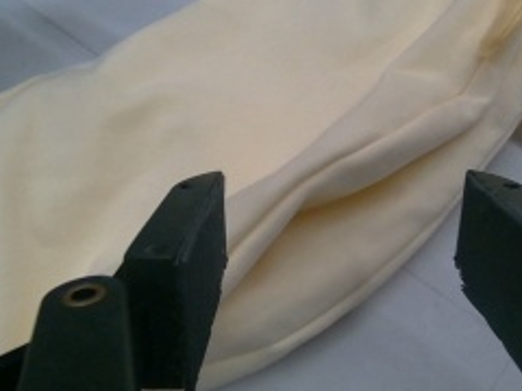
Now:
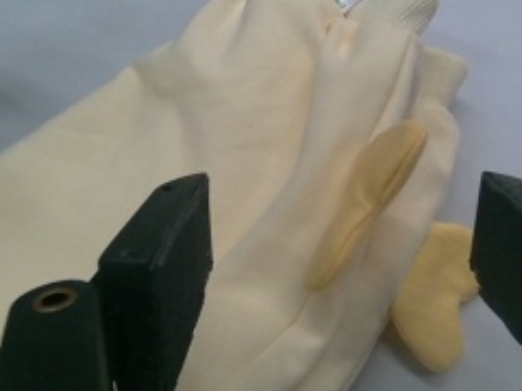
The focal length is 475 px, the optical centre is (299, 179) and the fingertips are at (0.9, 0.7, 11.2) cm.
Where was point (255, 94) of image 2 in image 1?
out of view
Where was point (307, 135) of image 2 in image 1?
out of view
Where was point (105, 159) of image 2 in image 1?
[285, 6]
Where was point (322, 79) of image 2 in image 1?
out of view
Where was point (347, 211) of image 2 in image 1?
[515, 1]
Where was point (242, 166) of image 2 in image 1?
out of view
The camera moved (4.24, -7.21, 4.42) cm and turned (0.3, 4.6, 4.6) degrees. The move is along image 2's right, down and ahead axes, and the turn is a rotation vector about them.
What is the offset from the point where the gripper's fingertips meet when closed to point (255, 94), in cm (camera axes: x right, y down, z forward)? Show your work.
In image 1: out of view, so can't triangulate
Depth ≈ 16.1 cm
Right of the camera = (x - centre x) · depth / focal length = (255 - 299) · 16.1 / 475 = -1.5 cm
Down from the camera = (y - centre y) · depth / focal length = (94 - 179) · 16.1 / 475 = -2.9 cm
Offset = (right, down, depth) - fingertips = (-1.5, -2.9, 16.1) - (0.9, 0.7, 11.2) = (-2.4, -3.6, 4.9) cm
Between the fingers? no
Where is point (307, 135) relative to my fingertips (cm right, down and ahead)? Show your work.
In image 1: out of view, so can't triangulate
Depth ≈ 14.1 cm
Right of the camera = (x - centre x) · depth / focal length = (307 - 299) · 14.1 / 475 = 0.2 cm
Down from the camera = (y - centre y) · depth / focal length = (135 - 179) · 14.1 / 475 = -1.3 cm
Offset = (right, down, depth) - fingertips = (0.2, -1.3, 14.1) - (0.9, 0.7, 11.2) = (-0.7, -2.0, 2.9) cm
Between the fingers? no
